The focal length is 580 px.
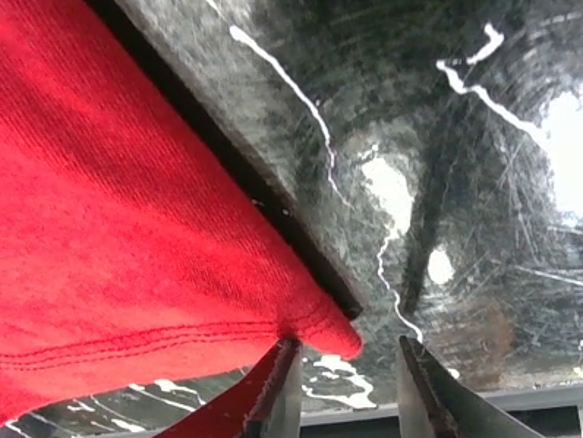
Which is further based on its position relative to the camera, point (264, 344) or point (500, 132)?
point (264, 344)

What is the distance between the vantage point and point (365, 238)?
12.3cm

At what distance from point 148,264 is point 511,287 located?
84 millimetres

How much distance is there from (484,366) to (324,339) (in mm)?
51

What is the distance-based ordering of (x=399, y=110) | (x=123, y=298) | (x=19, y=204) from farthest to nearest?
(x=123, y=298) > (x=19, y=204) > (x=399, y=110)

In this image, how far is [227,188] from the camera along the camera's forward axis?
0.368 feet

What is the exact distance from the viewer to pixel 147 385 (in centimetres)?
20.2

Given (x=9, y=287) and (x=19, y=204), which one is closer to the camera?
(x=19, y=204)

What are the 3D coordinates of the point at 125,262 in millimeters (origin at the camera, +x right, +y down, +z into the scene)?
(-38, 10, 136)

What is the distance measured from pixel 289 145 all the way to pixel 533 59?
4.4cm

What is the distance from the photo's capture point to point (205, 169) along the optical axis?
0.356ft

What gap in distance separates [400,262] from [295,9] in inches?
2.47

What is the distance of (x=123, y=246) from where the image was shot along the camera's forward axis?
131 millimetres

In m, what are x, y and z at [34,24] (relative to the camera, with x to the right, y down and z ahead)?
(-0.037, -0.028, 0.090)

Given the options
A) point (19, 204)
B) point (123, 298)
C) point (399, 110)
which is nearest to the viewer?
point (399, 110)

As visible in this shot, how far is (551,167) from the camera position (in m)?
0.100

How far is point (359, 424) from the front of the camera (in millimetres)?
237

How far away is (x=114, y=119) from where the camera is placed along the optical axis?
0.100 metres

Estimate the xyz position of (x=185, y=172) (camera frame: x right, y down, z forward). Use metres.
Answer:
(-0.019, -0.008, 0.108)

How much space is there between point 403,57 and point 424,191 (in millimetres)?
29

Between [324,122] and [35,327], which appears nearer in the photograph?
[324,122]

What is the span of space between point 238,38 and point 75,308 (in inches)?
3.71

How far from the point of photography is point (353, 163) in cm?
10.7
